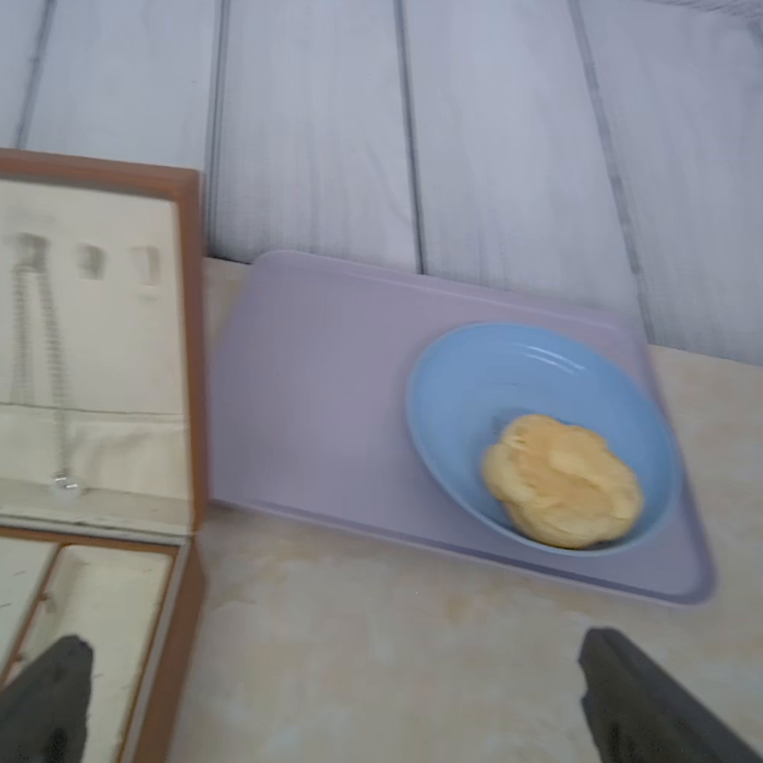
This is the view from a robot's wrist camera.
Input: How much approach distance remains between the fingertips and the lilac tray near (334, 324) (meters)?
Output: 0.362 m.
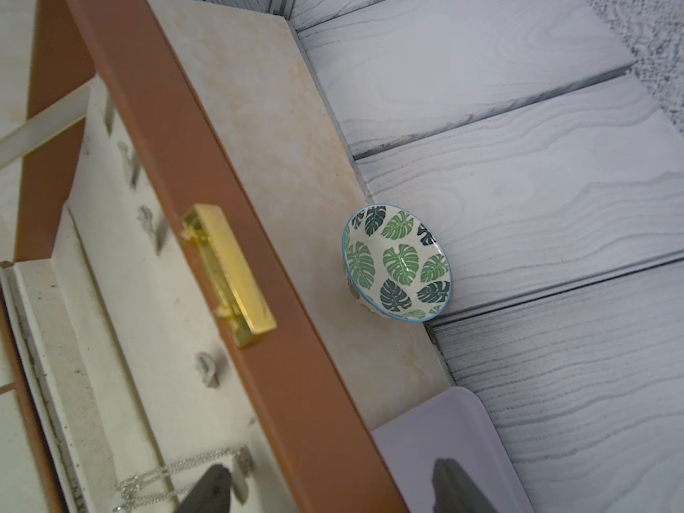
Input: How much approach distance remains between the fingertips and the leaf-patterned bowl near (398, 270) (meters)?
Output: 0.282 m.
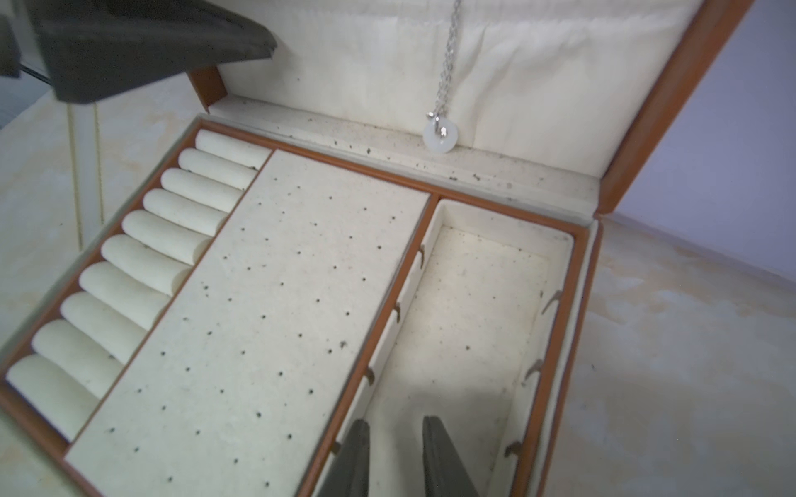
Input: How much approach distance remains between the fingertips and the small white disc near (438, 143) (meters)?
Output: 0.081 m.
